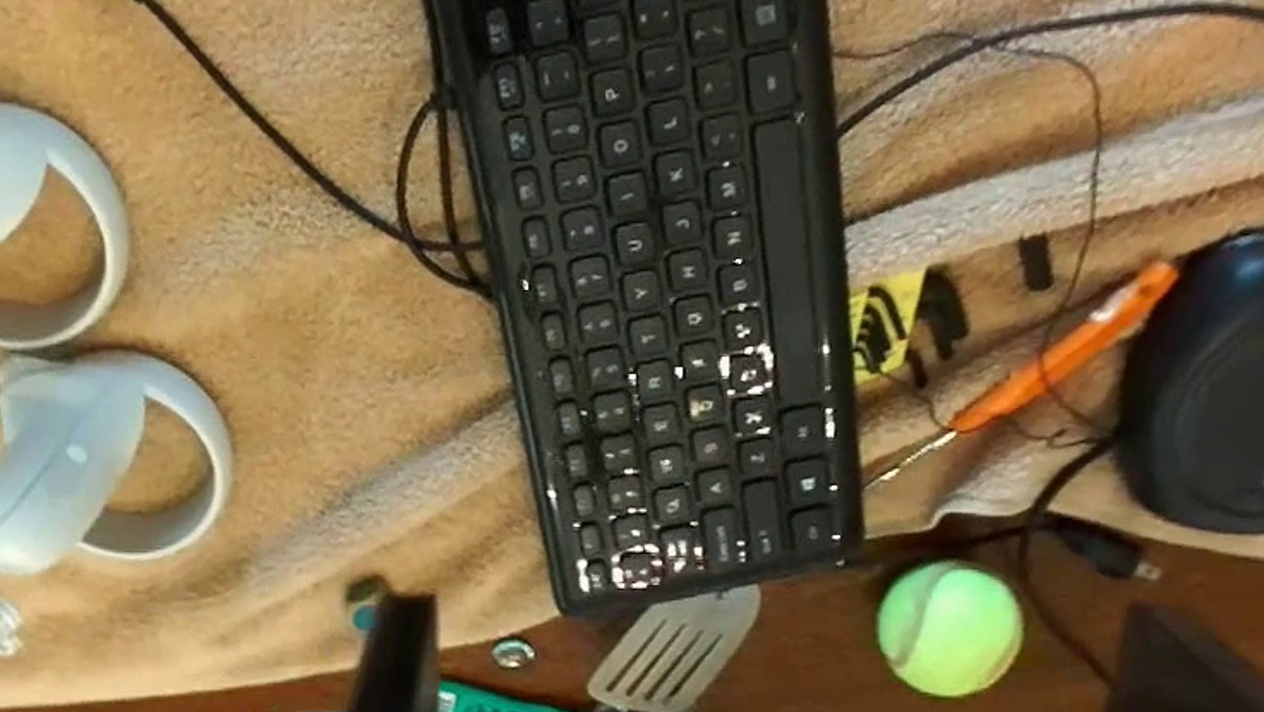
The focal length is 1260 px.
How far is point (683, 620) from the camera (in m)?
0.611
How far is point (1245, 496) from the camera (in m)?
0.543
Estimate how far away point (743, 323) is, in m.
0.501
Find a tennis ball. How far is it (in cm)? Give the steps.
Pixel: (951, 628)
Edge pixels: (878, 612), (1021, 648)
Size in pixels = sqrt((1021 - 878)**2 + (648 - 612)**2) = 147 px
Real size ~ 6.6 cm
Depth = focal length * real size / size in pixels = 1260 * 6.6 / 147 = 56.6 cm
